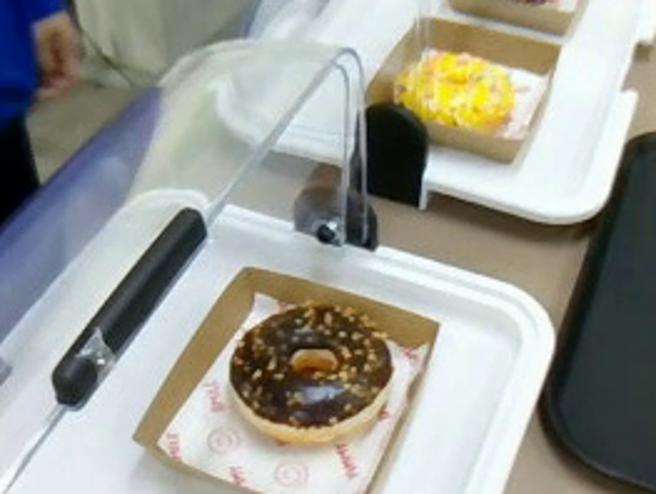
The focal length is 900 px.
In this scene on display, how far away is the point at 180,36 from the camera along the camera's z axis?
4.780 feet

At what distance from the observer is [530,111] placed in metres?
0.717

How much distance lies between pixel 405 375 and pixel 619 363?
142mm

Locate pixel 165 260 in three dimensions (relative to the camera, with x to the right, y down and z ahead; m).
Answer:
(-0.059, 0.005, 0.327)

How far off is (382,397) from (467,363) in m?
0.067

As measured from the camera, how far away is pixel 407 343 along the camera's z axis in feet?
1.773

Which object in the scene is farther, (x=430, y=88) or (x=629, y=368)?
(x=430, y=88)

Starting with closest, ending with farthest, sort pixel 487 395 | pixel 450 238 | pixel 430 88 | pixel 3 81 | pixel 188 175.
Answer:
pixel 188 175 → pixel 487 395 → pixel 450 238 → pixel 430 88 → pixel 3 81

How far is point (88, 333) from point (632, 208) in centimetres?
47.5

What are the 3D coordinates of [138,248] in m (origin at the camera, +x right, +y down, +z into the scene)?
(-0.073, 0.000, 0.344)

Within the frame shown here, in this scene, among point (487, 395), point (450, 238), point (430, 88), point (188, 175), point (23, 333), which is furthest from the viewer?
point (430, 88)

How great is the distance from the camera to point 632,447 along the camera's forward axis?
50.2 centimetres

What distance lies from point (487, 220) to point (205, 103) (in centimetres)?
28.5

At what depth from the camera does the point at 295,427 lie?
18.87 inches

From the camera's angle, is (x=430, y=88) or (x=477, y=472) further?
(x=430, y=88)

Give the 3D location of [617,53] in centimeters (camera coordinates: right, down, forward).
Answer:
(26.6, -18.0, 79.3)

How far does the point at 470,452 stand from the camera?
0.493 meters

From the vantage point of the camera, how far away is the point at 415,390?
512 mm

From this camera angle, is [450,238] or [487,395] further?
[450,238]

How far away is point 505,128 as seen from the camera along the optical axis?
699mm

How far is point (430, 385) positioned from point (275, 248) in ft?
0.467

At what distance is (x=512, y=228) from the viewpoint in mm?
636

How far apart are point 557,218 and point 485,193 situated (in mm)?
54
